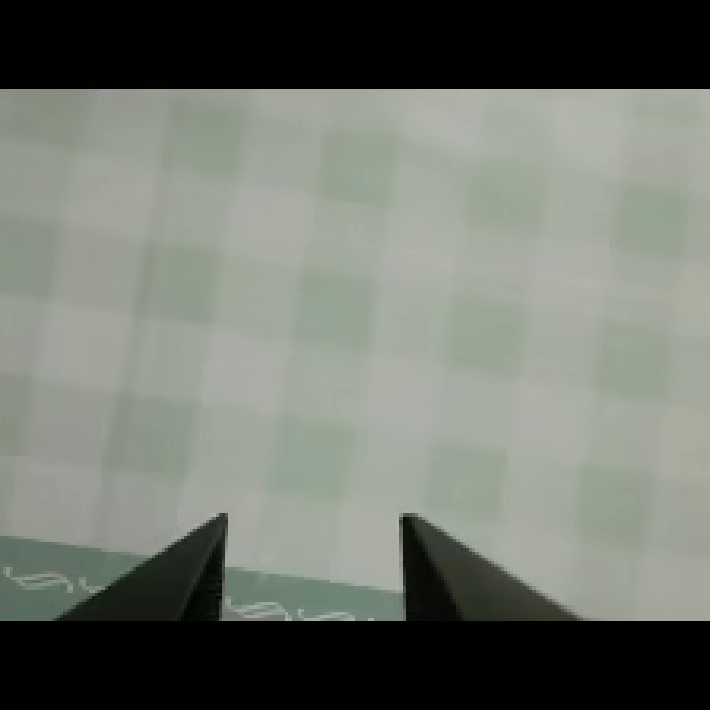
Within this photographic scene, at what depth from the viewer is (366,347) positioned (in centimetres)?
38.6

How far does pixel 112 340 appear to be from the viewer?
37.4cm

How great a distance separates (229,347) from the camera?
0.38m

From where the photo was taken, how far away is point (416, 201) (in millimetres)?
395

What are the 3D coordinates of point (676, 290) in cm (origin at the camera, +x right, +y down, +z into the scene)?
(20.4, -5.8, 40.4)

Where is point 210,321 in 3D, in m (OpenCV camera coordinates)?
(-0.051, -0.038, 0.380)

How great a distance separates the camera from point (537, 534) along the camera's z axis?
38.8 cm

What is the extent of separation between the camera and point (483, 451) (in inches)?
15.29

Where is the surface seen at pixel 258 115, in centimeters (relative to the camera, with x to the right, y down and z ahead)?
(-2.7, -15.0, 38.9)

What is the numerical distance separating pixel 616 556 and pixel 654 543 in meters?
0.02

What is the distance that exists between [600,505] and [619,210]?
16.3 cm

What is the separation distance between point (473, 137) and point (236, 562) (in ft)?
0.86

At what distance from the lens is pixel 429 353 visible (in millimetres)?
389

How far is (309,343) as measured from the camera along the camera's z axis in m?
0.38

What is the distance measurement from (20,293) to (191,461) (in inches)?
4.81

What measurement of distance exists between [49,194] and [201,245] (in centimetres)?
8.2

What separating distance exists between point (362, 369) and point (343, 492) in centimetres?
6.6

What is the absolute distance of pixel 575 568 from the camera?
390mm
